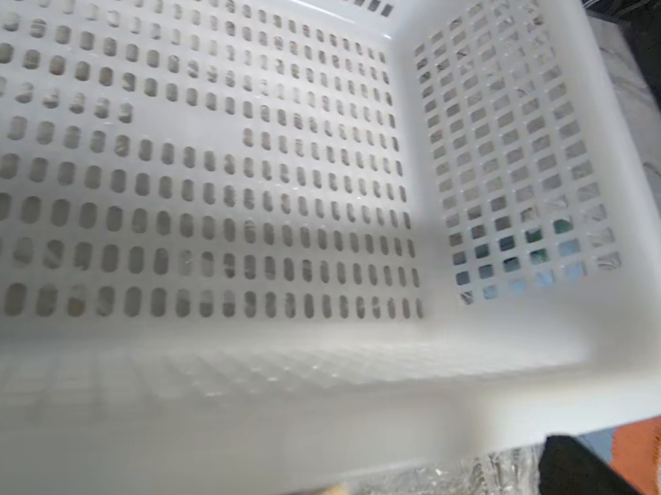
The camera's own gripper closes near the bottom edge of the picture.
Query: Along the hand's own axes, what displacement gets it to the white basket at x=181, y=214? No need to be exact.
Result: 7 cm left; 0 cm up; 11 cm forward
